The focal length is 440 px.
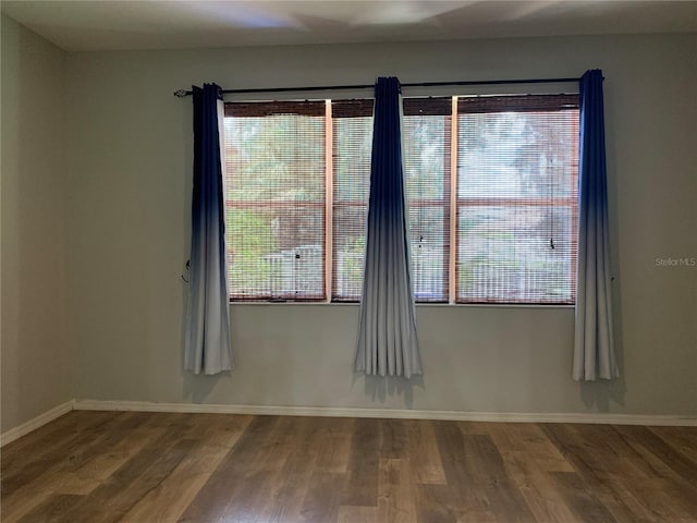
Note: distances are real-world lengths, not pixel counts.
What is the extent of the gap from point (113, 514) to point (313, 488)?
98cm

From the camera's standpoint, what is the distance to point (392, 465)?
2617 millimetres

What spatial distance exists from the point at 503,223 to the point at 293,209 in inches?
61.9

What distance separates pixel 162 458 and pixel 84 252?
1.78 m

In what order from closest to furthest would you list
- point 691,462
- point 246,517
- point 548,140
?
point 246,517 → point 691,462 → point 548,140

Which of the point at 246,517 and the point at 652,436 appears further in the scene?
the point at 652,436

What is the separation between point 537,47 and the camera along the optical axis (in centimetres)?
320

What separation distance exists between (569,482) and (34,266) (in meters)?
3.76

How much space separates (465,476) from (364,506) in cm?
65

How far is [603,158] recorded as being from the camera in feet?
9.95

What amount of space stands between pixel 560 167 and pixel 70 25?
3.59m

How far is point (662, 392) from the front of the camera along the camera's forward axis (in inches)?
125

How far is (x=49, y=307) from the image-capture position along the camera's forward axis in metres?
3.32

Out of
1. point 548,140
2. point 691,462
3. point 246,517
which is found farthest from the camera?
point 548,140

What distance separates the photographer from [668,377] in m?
3.18

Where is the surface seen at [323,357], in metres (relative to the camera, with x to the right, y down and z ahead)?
(-0.19, 0.74, 3.37)

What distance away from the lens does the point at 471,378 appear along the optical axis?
3287mm

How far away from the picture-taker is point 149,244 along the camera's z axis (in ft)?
11.3

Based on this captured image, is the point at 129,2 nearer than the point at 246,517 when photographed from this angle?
No

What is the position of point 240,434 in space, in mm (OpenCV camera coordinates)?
(-753, 1199, 3053)

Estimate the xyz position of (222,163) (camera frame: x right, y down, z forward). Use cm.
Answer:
(-94, -73, 330)

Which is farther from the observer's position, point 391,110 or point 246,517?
point 391,110

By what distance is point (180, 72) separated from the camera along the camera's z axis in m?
3.39
